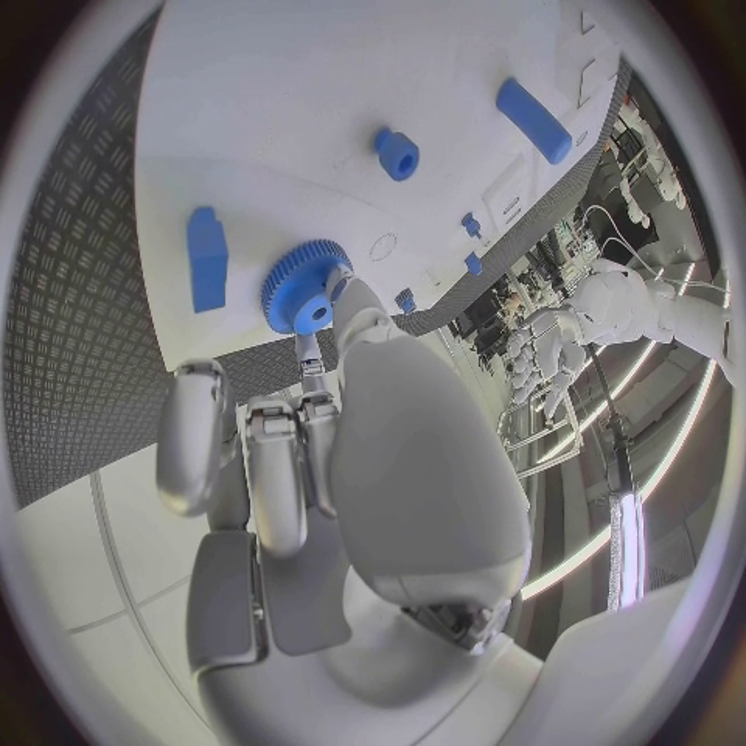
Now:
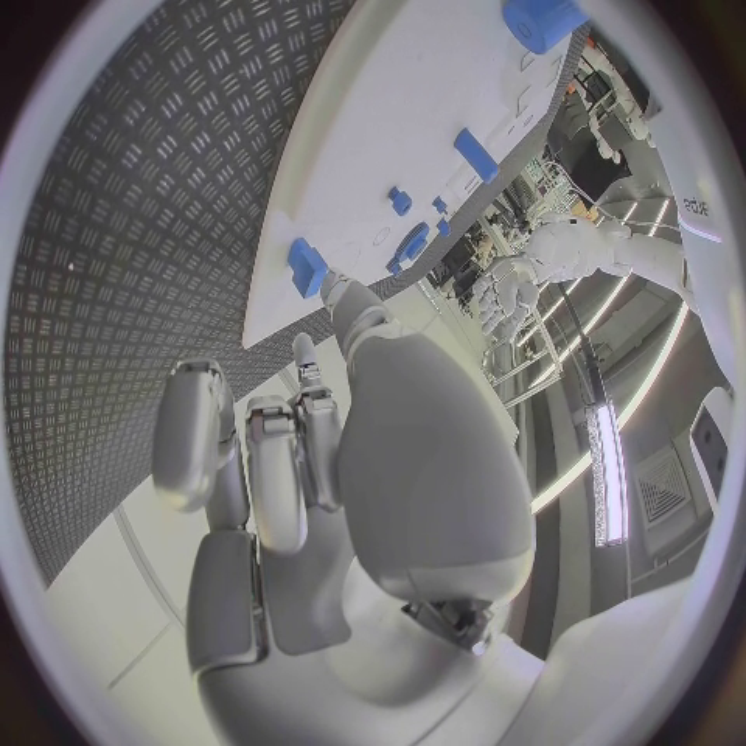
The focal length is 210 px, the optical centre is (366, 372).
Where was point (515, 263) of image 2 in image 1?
[558, 317]
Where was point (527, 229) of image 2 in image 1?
[561, 287]
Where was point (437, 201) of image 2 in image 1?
[468, 219]
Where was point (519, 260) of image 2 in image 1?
[564, 314]
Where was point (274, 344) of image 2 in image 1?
[229, 370]
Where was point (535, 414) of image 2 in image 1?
[547, 488]
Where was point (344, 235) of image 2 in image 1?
[310, 223]
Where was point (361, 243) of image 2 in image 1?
[348, 248]
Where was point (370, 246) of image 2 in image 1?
[367, 259]
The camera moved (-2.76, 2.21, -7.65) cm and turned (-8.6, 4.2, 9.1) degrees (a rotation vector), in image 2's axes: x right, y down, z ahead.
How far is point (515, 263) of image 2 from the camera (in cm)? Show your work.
In image 1: (558, 317)
Lens distortion: too large to triangulate
Depth by eye: about 29.7 cm
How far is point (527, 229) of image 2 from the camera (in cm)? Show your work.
In image 1: (561, 287)
Lens distortion: too large to triangulate
Depth by eye: about 61.8 cm
